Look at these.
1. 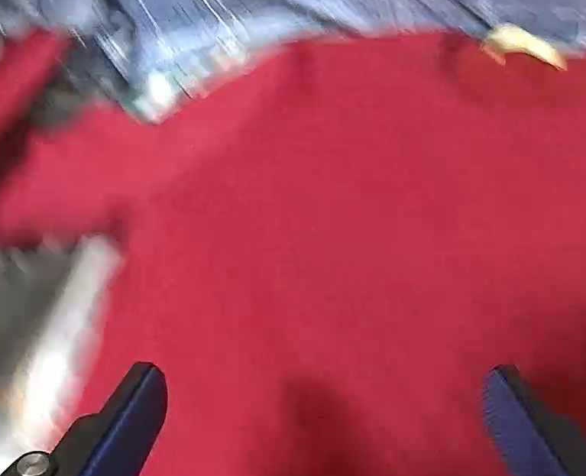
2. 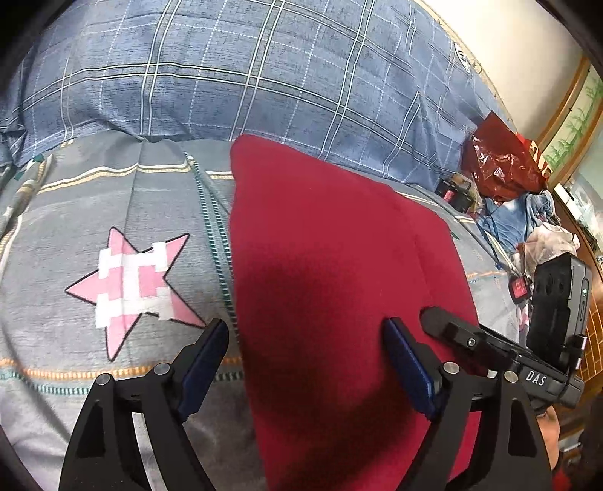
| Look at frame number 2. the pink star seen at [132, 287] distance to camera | 12.7 cm. |
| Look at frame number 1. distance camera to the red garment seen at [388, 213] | 18.2 cm. |
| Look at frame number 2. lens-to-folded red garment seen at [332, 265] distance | 12.9 cm. |
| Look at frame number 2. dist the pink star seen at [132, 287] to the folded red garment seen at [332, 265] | 12.9 cm. |
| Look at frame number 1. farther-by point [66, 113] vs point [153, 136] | 10.7 cm. |
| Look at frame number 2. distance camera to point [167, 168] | 21.6 cm. |
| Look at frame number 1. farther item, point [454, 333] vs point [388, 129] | Point [388, 129]. |
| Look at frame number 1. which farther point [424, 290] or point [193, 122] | Point [193, 122]. |
